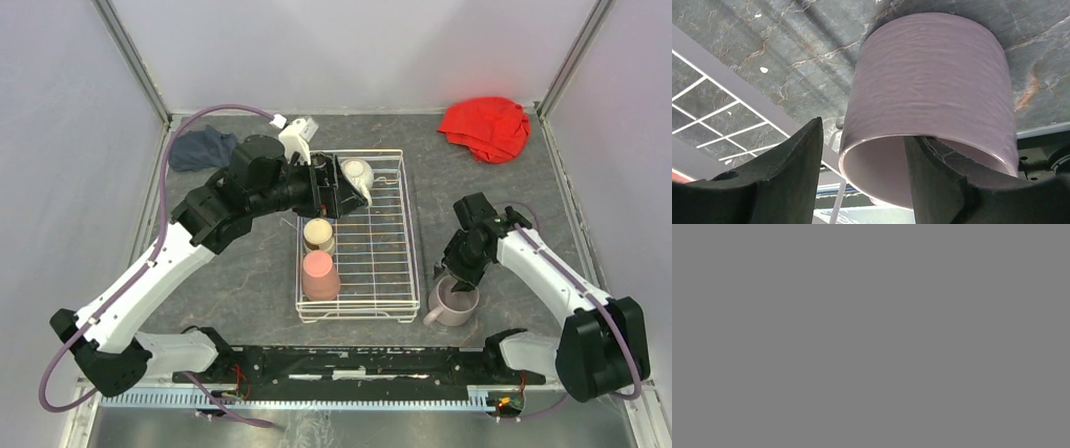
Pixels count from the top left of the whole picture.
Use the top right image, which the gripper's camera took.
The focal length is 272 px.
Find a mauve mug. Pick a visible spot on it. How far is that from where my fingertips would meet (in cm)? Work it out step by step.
Where the fingertips would meet: at (862, 128), depth ≈ 14.9 cm
Mauve mug: at (932, 86), depth ≈ 13.0 cm
Forward = object depth − fingertip depth = 13.0 − 14.9 = -1.9 cm
Right of the fingertips ≈ 3.4 cm
Down from the fingertips ≈ -2.2 cm
Straight-line distance = √(forward² + right² + down²) = √((-1.9)² + 3.4² + (-2.2)²) = 4.5 cm
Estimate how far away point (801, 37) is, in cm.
19.7
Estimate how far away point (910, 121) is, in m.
0.124
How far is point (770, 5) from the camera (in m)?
0.181
